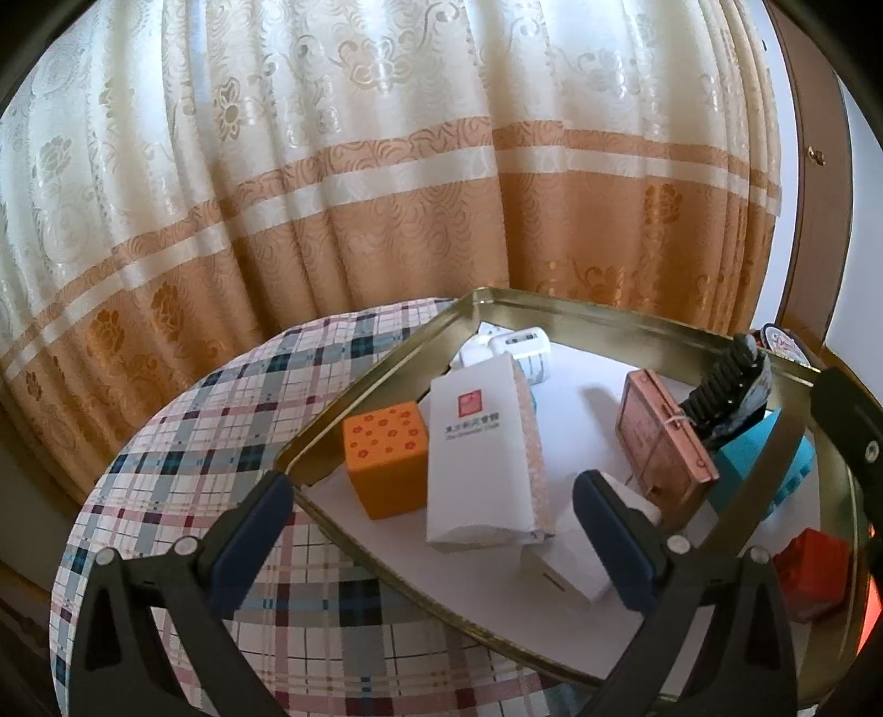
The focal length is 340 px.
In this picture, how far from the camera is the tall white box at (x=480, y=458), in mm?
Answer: Approximately 122 millimeters.
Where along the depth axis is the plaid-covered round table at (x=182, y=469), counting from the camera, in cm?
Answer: It's 20.5 centimeters away.
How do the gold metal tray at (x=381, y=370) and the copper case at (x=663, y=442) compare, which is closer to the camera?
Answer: The copper case.
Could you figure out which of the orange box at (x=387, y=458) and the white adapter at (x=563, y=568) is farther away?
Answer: the orange box
